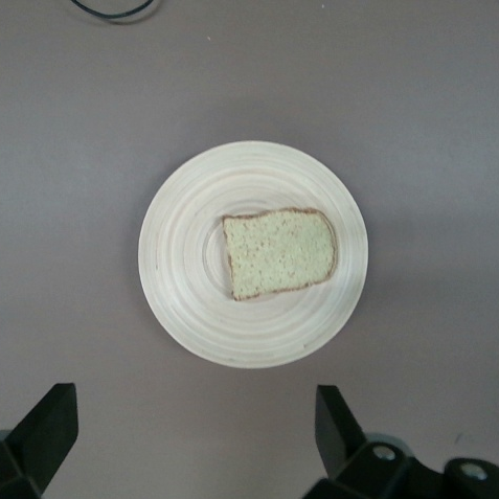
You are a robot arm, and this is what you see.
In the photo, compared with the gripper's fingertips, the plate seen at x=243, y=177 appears higher.
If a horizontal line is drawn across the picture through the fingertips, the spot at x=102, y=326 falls above it.
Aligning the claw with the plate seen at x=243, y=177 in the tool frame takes 0.038 m right and 0.133 m up.
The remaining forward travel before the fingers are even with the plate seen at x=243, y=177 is 0.387 m.
